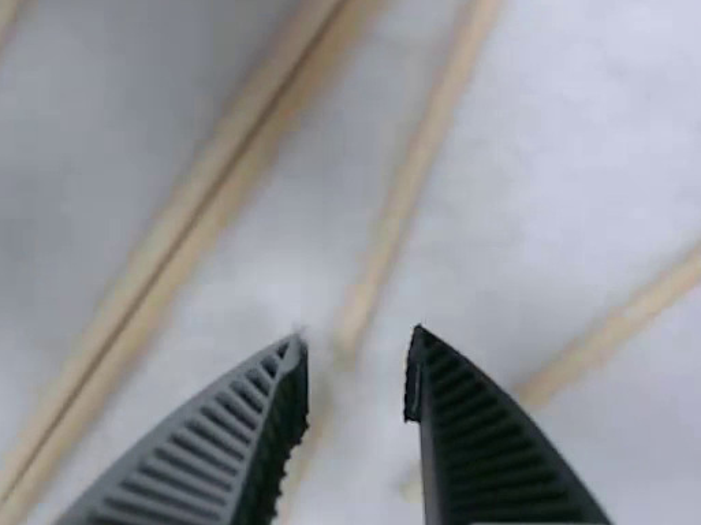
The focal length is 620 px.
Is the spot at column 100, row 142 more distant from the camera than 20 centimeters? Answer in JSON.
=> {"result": false}
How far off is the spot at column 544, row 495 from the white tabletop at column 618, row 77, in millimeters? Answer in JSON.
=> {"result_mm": 86}
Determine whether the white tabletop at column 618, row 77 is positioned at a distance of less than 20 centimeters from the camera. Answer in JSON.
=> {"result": true}
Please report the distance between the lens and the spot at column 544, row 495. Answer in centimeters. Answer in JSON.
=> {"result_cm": 8.4}
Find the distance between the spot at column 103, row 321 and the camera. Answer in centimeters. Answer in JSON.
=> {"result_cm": 15.2}
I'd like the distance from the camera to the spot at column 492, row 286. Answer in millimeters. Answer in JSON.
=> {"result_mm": 146}
